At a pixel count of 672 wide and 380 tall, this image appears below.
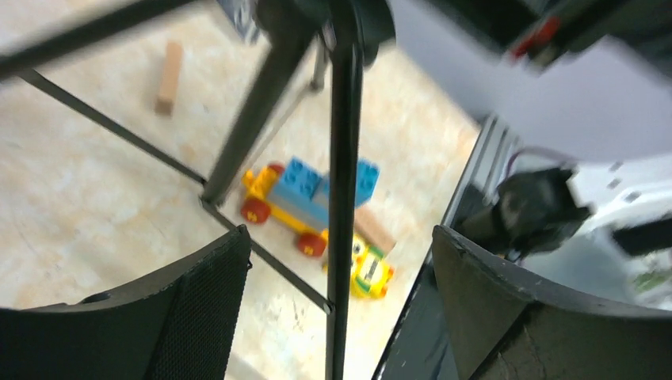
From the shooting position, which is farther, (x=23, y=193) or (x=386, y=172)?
(x=386, y=172)

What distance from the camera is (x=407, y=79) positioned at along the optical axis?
1.887 feet

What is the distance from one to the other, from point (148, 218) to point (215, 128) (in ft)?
0.378

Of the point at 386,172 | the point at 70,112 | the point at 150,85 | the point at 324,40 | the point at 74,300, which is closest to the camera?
the point at 324,40

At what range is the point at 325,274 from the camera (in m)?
0.349

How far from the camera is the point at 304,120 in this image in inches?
16.64

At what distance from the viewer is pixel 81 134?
11.36 inches

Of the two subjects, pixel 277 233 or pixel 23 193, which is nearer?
pixel 23 193

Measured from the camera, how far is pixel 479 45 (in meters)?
0.134

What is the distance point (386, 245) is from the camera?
1.263 ft

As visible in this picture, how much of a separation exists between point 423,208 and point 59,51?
1.317 feet

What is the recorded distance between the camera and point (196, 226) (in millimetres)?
305

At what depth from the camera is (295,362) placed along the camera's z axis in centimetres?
29.8

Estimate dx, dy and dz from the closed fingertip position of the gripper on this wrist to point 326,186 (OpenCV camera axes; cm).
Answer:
(-1.2, -2.2, 12.6)

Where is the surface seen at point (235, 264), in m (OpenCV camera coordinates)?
(-0.039, 0.027, 0.124)

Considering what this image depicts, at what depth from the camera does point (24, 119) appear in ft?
0.893

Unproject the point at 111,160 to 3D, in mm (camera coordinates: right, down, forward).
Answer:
(-198, -26, 292)

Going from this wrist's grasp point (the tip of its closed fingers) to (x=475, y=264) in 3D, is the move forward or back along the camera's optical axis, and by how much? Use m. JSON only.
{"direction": "back", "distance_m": 0.048}

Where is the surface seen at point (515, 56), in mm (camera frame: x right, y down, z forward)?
(71, -55, 139)

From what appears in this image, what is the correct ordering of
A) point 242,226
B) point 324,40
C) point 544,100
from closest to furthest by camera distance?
1. point 324,40
2. point 242,226
3. point 544,100

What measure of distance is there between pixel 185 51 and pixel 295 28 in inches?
12.46

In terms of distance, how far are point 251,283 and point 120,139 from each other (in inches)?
6.86

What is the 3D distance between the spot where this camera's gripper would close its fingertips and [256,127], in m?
0.086

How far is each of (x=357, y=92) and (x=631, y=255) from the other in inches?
32.61

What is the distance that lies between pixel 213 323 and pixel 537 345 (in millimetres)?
87

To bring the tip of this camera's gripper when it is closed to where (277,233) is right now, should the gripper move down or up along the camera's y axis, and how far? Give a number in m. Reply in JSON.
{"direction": "down", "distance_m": 0.024}

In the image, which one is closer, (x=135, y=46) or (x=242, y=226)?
(x=242, y=226)
